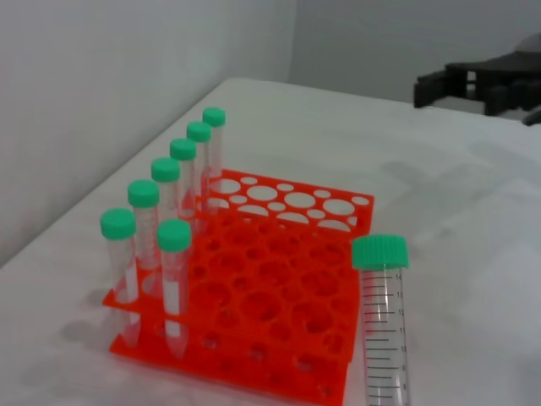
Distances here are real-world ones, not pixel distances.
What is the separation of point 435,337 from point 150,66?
0.469 m

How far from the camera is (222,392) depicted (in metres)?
0.353

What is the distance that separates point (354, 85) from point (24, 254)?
3.139 feet

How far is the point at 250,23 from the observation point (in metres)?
0.962

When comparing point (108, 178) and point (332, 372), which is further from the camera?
point (108, 178)

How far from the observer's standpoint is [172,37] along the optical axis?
0.702 meters

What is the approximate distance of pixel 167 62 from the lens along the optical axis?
0.701 m

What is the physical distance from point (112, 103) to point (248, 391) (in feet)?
1.257

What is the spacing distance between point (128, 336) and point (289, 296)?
4.59 inches

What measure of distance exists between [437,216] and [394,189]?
6.4cm

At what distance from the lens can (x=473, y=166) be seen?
0.677 m

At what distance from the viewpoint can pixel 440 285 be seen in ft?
1.549

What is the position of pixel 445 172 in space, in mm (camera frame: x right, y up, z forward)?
(228, 41, 656)

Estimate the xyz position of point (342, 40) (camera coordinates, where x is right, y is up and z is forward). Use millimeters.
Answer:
(181, 385, 1208)

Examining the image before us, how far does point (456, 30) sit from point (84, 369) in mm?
1062

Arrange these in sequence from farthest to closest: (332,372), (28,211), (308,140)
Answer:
(308,140) → (28,211) → (332,372)

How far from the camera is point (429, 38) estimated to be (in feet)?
3.789

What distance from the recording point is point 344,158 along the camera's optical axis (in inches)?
26.53

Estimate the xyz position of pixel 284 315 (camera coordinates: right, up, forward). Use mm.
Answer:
(14, -76, 358)

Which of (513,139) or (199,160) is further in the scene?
(513,139)

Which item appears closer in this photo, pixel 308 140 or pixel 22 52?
pixel 22 52

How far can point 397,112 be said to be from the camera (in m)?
0.819

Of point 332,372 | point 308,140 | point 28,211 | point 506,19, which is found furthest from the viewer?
point 506,19
